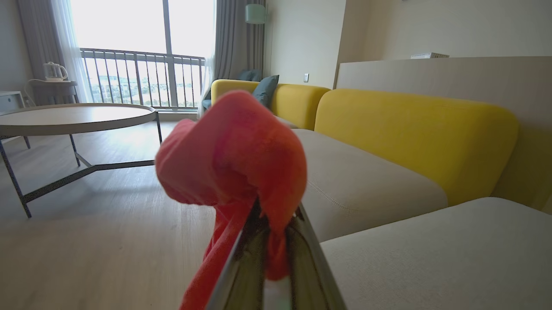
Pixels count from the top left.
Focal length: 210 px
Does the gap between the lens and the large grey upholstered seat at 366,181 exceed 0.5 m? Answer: Yes
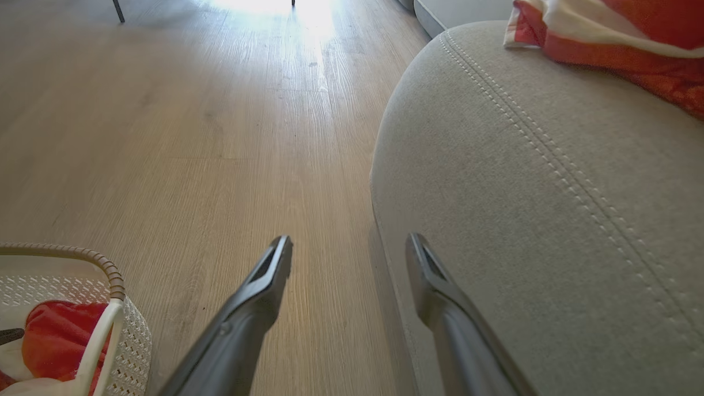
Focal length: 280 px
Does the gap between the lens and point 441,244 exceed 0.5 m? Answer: No
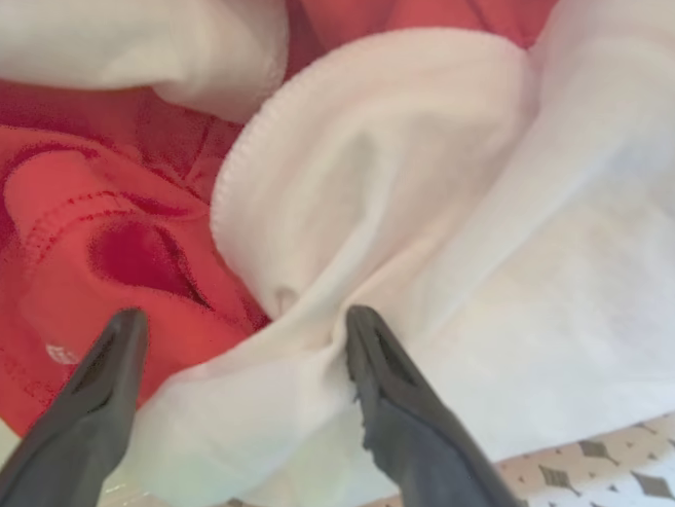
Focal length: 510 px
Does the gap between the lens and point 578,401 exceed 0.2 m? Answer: No
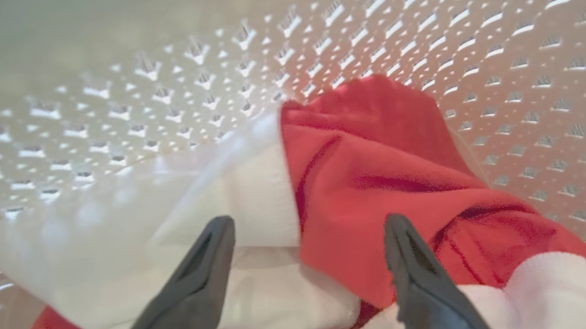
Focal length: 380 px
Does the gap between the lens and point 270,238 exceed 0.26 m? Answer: No
